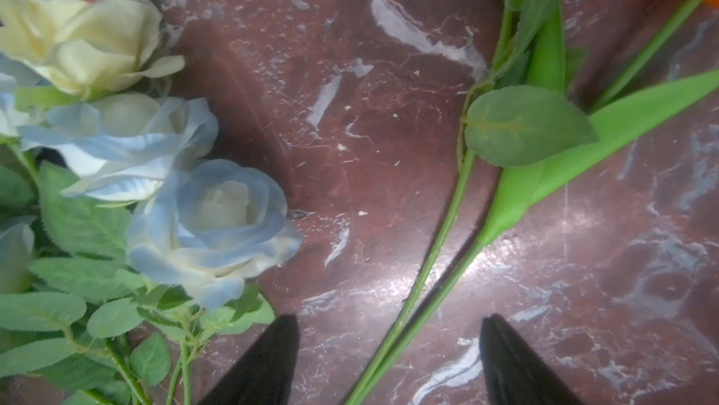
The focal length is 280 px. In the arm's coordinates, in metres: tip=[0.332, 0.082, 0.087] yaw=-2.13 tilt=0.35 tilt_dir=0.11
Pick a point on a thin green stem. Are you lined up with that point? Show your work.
Thin green stem: at (693, 0)
Going straight down, the gripper lands at: (416, 234)
Gap right in the picture ~ 0.109 m
Gap up in the picture ~ 0.108 m
Picture right, in the arm's axes = (cos(yaw), sin(yaw)) = (cos(-2.13), sin(-2.13)) = (-0.531, -0.848)
Picture up, in the arm's axes = (-sin(yaw), cos(yaw)) = (0.848, -0.531)
Move = gap right * picture right + gap up * picture up = 0.109 * (-0.531, -0.848) + 0.108 * (0.848, -0.531) = (0.034, -0.150) m
Goal = tip + move = (0.332, 0.082) + (0.034, -0.150) = (0.366, -0.068) m
Distance to move = sqrt(0.034**2 + (-0.150)**2) = 0.154 m
Lined up (within 0.02 m)? 0.154 >= 0.02, so no
